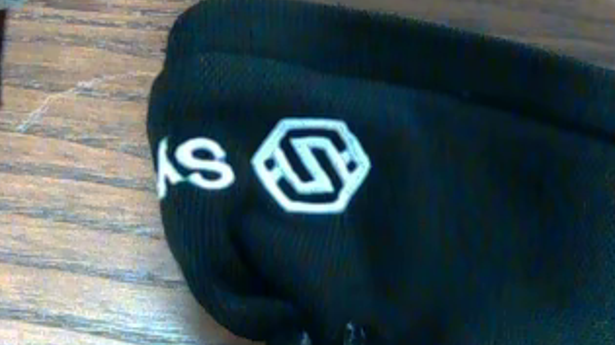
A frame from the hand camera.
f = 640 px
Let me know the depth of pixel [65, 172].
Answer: ~142 mm
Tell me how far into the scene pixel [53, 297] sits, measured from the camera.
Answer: ~142 mm
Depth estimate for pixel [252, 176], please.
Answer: ~128 mm
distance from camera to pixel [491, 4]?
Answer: ~136 mm
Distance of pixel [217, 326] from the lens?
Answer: ~141 mm
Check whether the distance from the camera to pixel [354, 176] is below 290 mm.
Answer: Yes
